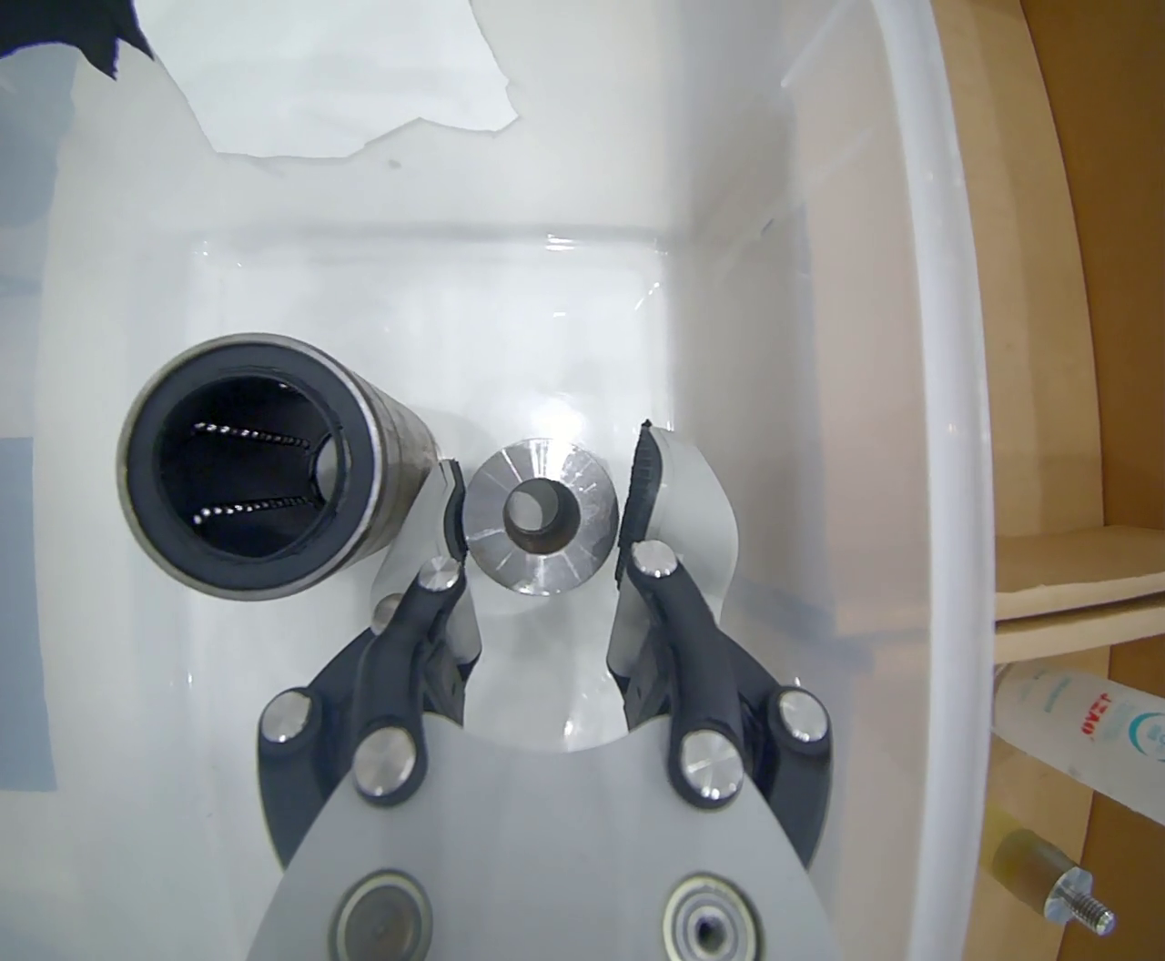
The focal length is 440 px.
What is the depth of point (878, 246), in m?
0.076
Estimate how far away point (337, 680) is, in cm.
7.5
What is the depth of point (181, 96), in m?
0.093
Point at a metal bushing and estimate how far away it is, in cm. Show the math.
Pixel: (542, 558)
Opposite edges: (541, 438), (541, 595)
Size in pixels = 595 - 438 = 157 px
Physical size ~ 3.7 cm
Depth = focal length * physical size / size in pixels = 440 * 3.7 / 157 = 10.4 cm
